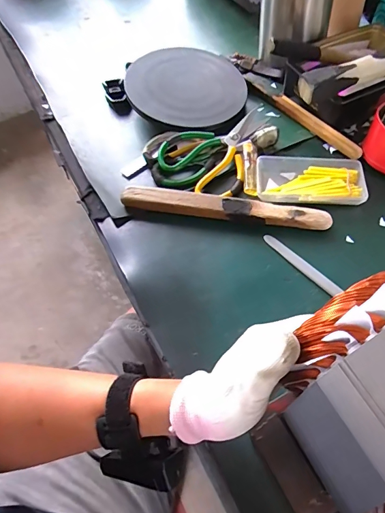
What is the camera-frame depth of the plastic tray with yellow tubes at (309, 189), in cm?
55.5
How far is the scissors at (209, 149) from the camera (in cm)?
58.6
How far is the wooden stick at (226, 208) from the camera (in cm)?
51.1
